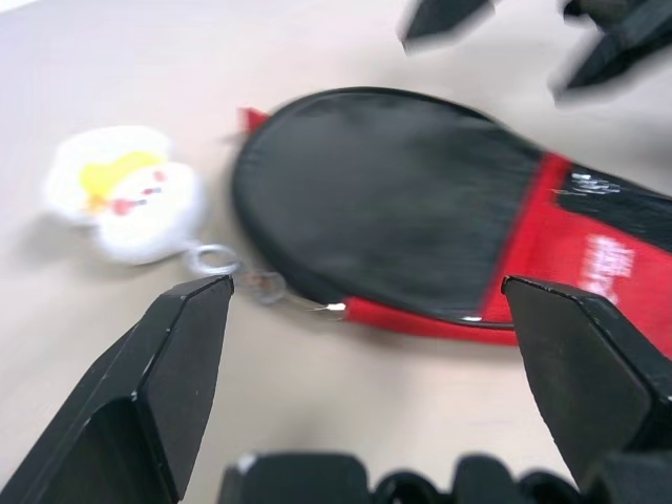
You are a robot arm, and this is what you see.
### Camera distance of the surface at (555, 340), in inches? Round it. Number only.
3

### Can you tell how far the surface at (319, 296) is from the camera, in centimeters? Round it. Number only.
17

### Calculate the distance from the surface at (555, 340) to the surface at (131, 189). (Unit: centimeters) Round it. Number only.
18

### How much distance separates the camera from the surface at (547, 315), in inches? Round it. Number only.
3

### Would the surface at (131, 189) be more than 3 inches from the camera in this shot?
Yes.

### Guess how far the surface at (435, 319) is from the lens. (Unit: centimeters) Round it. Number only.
16

